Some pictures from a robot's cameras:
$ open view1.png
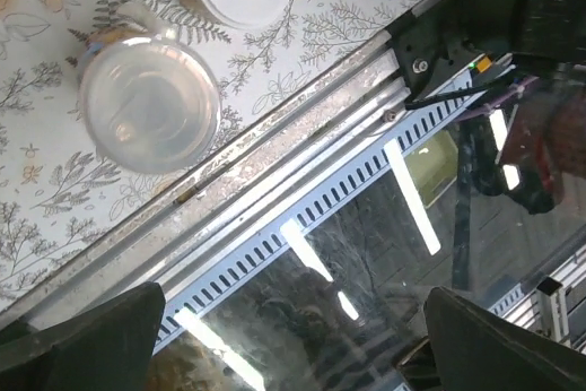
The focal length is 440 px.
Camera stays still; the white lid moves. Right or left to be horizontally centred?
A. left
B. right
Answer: B
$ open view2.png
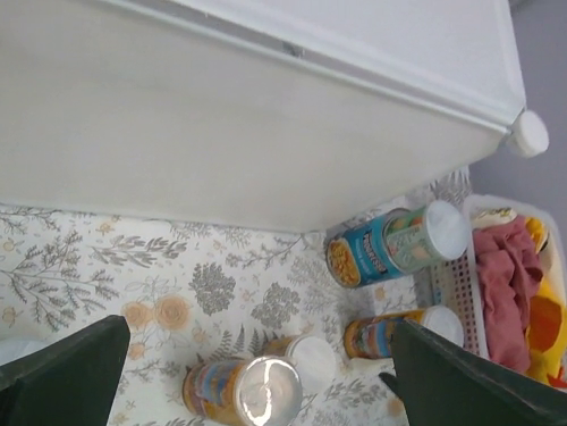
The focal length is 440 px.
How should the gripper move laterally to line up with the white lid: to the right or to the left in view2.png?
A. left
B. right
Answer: B
